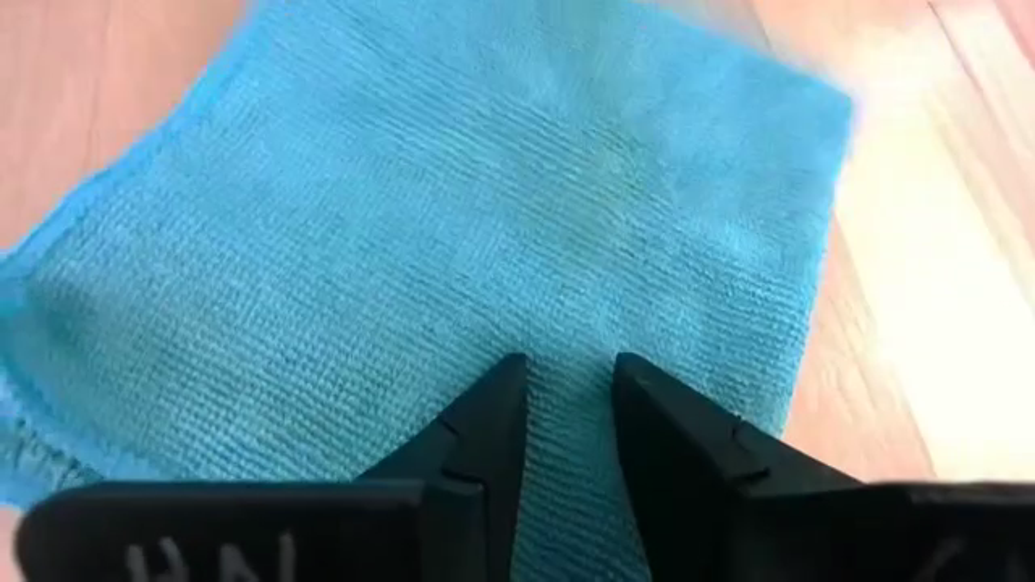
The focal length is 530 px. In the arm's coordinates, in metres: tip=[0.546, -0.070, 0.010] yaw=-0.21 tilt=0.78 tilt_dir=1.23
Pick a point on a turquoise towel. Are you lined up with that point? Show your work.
Turquoise towel: pixel (455, 183)
Spot straight below the gripper: (567, 391)
Error right in the image ≈ -0.026 m
Error up in the image ≈ 0.050 m
Image right, in the arm's axes = (cos(yaw), sin(yaw)) = (cos(-0.21), sin(-0.21)) = (0.978, -0.208)
Image up, in the arm's axes = (-sin(yaw), cos(yaw)) = (0.208, 0.978)
Move = error right × image right + error up × image up = -0.026 × (0.978, -0.208) + 0.050 × (0.208, 0.978) = (-0.015, 0.054) m
New position = tip + move = (0.546, -0.070) + (-0.015, 0.054) = (0.531, -0.016) m
Distance to move = √((-0.015)² + 0.054²) = 0.056 m
Lined up (within 0.02 m)? 0.056 ≥ 0.02, so no
